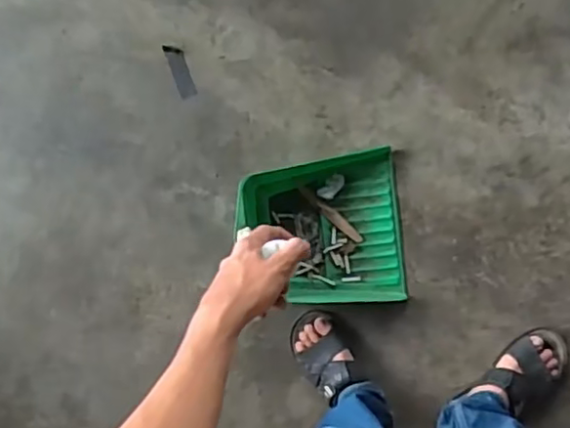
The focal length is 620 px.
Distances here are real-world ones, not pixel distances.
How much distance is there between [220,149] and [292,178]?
156 mm

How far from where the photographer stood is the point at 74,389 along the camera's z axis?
1279 millimetres

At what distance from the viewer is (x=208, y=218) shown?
1277 millimetres

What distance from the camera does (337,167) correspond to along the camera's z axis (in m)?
1.215

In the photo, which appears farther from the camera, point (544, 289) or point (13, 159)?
point (13, 159)

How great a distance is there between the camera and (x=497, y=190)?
1.202m

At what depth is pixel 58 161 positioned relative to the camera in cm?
127.1

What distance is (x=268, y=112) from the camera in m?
1.258

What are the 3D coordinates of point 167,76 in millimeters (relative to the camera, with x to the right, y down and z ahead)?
(-240, -279, 1257)

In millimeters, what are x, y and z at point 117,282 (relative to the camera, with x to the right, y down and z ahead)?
(-345, 142, 1268)

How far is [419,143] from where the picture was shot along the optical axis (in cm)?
121.8

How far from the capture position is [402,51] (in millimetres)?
1212

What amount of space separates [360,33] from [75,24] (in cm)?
58.2

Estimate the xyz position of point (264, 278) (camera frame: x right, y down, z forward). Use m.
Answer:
(-0.017, 0.054, 0.513)

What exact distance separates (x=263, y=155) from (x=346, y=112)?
7.25 inches

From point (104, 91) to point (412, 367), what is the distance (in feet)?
2.713

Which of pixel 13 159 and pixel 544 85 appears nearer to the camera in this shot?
pixel 544 85

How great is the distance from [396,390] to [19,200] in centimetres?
87.3

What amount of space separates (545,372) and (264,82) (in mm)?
765

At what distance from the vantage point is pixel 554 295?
1189 millimetres
